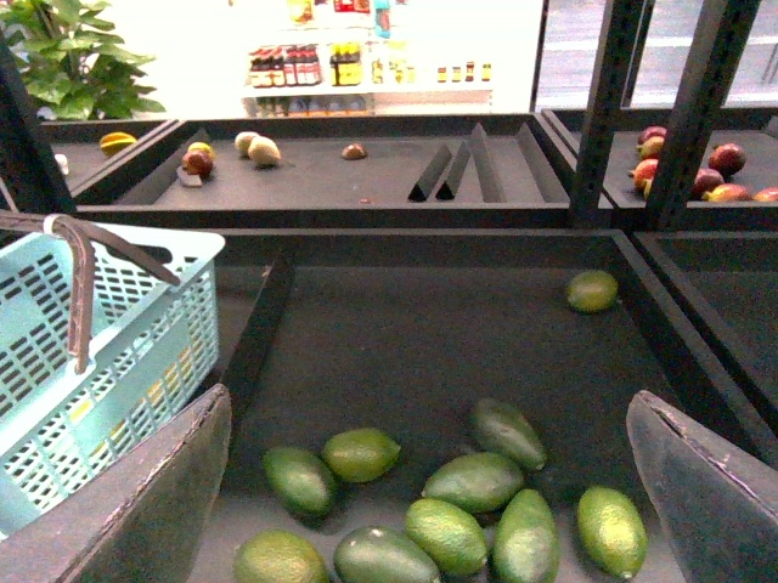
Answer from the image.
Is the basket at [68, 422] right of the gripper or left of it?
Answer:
Left
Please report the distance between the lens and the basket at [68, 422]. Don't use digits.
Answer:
Forty-one centimetres
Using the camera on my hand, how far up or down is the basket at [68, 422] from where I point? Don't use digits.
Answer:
Down: twenty-three centimetres
